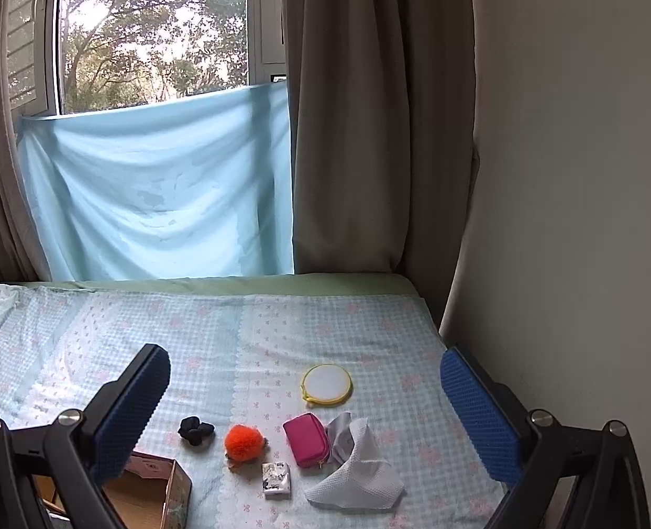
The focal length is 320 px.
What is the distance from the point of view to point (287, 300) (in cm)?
94.1

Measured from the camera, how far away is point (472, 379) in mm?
93

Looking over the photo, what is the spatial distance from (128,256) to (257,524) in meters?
1.191

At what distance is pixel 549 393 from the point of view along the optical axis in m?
0.566

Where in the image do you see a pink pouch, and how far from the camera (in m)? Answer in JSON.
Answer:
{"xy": [306, 439], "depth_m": 0.547}

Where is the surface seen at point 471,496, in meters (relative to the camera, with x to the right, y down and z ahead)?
(0.289, 0.445, 0.452)

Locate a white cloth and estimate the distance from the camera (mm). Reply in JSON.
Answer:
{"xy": [357, 473], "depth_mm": 469}

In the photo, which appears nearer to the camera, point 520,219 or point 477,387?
point 477,387

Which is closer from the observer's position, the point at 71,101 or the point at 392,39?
the point at 392,39

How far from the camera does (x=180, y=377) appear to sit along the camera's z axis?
0.699 metres

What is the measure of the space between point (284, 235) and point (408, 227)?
480 millimetres

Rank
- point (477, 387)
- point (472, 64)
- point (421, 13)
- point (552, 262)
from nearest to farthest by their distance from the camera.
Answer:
point (477, 387)
point (552, 262)
point (421, 13)
point (472, 64)

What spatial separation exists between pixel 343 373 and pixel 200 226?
2.673ft

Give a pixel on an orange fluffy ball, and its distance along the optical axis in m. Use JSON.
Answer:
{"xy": [243, 442], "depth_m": 0.521}

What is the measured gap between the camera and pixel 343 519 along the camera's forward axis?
440 mm

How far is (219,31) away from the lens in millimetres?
867

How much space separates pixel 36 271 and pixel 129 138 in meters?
0.755

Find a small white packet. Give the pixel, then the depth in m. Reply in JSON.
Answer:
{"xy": [276, 480], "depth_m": 0.494}

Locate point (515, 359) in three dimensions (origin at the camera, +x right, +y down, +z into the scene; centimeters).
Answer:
(50.1, 24.9, 71.5)

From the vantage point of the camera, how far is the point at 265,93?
960mm

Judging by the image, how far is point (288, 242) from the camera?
1.243 m

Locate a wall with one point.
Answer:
[590,162]

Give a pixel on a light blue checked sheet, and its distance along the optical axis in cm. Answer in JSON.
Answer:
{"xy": [208, 334], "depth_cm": 82.1}
